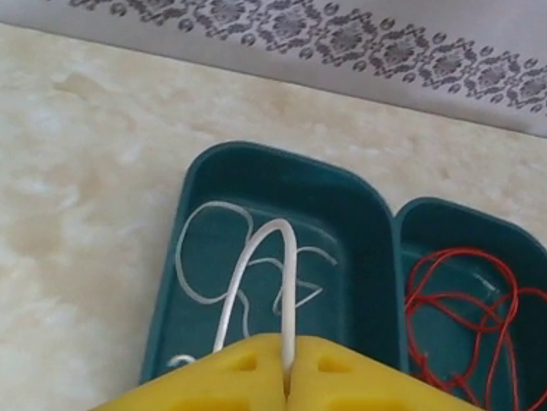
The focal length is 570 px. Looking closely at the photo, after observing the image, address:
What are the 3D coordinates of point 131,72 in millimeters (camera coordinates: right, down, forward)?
(-127, -119, 503)

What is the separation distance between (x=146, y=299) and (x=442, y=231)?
0.256 m

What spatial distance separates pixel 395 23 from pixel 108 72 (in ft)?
0.878

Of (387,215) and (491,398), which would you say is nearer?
(387,215)

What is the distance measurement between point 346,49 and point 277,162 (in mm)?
176

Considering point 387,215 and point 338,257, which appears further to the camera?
point 338,257

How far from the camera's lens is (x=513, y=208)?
602 millimetres

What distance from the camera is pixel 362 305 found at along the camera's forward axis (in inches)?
17.26

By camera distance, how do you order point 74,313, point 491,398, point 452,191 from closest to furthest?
point 74,313, point 491,398, point 452,191

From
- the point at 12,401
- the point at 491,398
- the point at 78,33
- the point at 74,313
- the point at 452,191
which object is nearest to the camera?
the point at 12,401

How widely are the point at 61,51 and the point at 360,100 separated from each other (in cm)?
30.2

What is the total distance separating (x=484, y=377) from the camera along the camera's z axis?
0.470 meters

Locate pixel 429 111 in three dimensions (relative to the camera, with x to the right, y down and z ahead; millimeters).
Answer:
(178, -107, 636)

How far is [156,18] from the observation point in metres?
0.490

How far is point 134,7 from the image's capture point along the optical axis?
0.479 metres

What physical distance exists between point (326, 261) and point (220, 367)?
392 mm

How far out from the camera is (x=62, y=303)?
38.1 centimetres

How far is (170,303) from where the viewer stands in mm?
402

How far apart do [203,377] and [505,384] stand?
459mm

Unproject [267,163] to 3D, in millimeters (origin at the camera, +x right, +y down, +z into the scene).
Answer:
(-5, -32, 434)

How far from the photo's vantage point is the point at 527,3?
1.687ft

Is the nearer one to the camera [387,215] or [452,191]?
[387,215]

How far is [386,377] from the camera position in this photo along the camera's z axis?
0.256 feet
